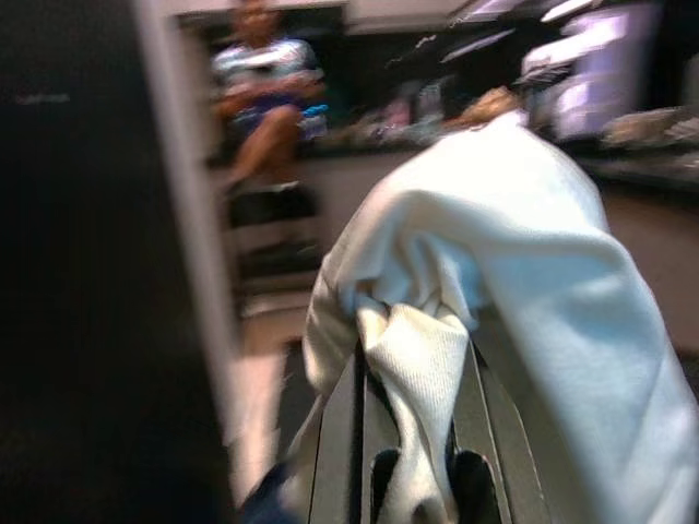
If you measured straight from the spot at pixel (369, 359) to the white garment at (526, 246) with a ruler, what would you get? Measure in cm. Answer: 4.0 cm
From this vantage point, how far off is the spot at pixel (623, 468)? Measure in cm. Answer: 8.9 cm
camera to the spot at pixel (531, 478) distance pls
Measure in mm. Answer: 67 mm
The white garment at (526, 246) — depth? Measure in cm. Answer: 9.0 cm
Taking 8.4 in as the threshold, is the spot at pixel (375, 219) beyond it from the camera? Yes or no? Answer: No
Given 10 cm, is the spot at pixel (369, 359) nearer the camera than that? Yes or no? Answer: Yes
